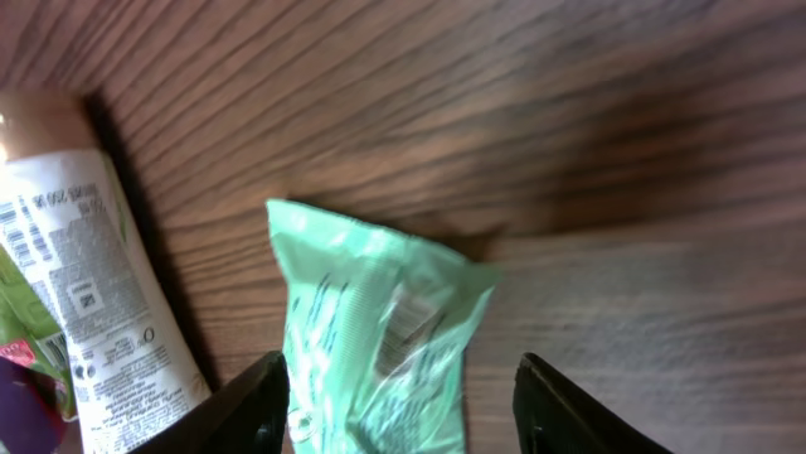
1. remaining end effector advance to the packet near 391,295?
3.3 centimeters.
